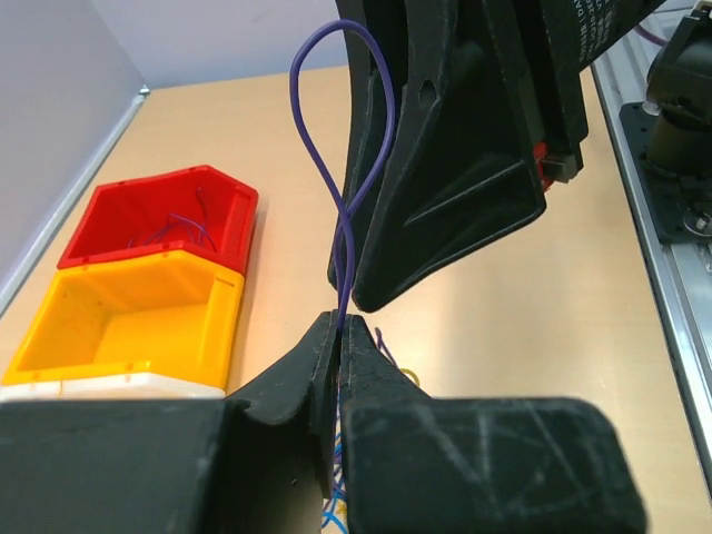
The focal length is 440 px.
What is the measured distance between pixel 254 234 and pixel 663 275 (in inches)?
16.25

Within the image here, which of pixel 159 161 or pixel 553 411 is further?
pixel 159 161

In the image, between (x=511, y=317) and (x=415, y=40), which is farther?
(x=511, y=317)

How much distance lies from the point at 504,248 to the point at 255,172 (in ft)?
1.09

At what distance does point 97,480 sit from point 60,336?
1.527 feet

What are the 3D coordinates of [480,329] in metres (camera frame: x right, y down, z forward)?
(0.107, 0.050, 0.385)

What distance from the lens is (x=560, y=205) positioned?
44.4cm

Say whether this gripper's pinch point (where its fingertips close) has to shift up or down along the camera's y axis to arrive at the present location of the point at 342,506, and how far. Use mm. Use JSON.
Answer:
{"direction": "down", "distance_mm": 21}

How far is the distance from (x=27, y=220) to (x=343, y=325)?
0.65 m

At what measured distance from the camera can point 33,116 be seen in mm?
596

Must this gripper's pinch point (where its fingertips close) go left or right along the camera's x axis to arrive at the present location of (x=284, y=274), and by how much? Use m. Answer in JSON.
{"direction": "left", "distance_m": 0.074}

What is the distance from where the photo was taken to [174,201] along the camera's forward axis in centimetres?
50.5

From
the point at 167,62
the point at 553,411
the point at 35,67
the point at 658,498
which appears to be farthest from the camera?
the point at 167,62

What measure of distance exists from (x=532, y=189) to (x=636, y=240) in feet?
1.04

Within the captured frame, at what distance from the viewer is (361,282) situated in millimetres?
153

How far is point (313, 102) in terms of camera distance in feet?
2.09

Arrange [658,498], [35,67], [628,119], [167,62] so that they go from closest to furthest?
[658,498] → [628,119] → [35,67] → [167,62]

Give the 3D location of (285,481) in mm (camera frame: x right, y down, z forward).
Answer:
(-9, 26, 54)

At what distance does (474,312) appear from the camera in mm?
396

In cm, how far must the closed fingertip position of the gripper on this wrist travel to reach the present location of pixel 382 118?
7.8

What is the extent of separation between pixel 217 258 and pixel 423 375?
0.740ft

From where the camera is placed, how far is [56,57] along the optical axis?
628 millimetres

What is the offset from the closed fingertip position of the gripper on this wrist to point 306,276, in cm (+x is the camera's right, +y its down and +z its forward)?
(-4.9, -1.3, 30.8)

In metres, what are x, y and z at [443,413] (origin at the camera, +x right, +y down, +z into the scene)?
(0.006, 0.010, 0.033)

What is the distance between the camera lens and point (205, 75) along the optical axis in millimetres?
763

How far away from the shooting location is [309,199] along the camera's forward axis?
522 mm

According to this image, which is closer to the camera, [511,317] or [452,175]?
[452,175]
